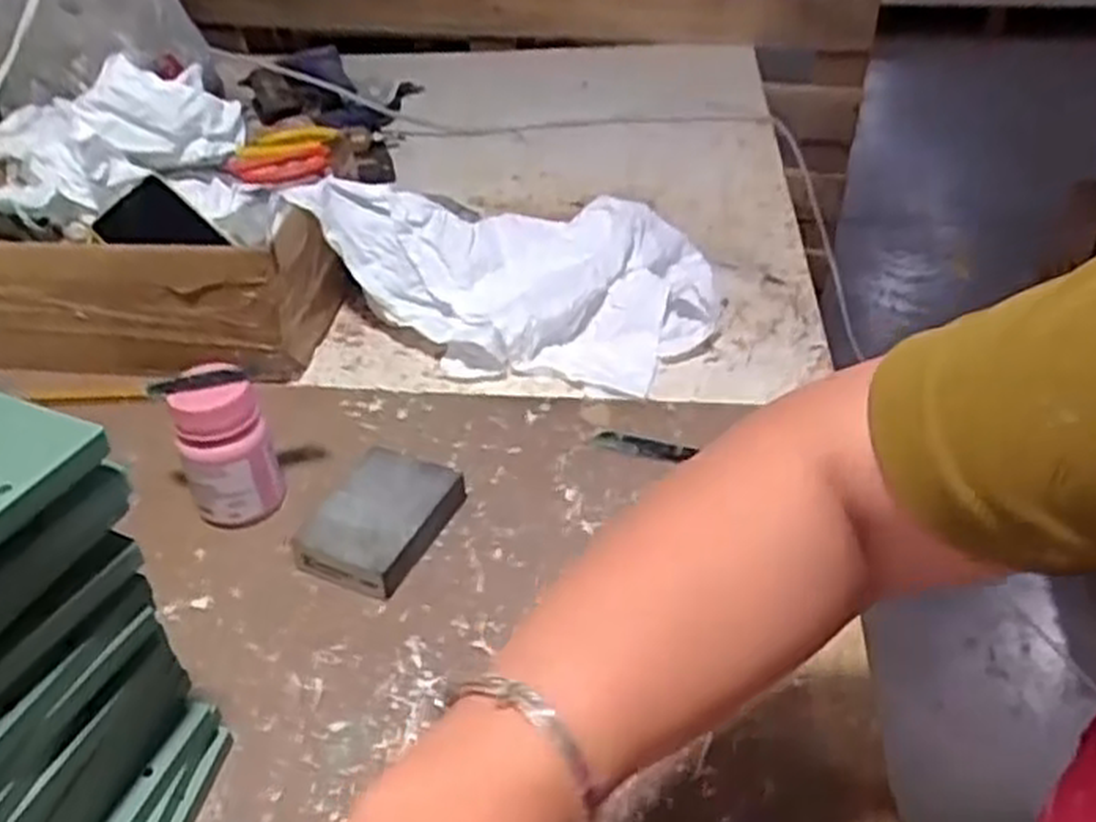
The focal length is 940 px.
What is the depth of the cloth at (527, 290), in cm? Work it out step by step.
Edge pixels: (336, 253), (720, 296)
Physical size ≈ 33.0 cm
Apparent size = √((720 − 336)² + (296 − 253)²) = 386 px
Depth = focal length × physical size ÷ apparent size = 940 × 33.0 ÷ 386 = 80.4 cm
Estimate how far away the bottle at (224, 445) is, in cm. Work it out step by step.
Edge pixels: (206, 387), (247, 525)
Physical size ≈ 9.3 cm
Apparent size = √((247 − 206)² + (525 − 387)²) = 144 px
Depth = focal length × physical size ÷ apparent size = 940 × 9.3 ÷ 144 = 60.7 cm
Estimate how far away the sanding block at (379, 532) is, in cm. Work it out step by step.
Edge pixels: (430, 461), (335, 582)
Physical size ≈ 10.0 cm
Apparent size = √((430 − 335)² + (582 − 461)²) = 154 px
Depth = focal length × physical size ÷ apparent size = 940 × 10.0 ÷ 154 = 61.0 cm
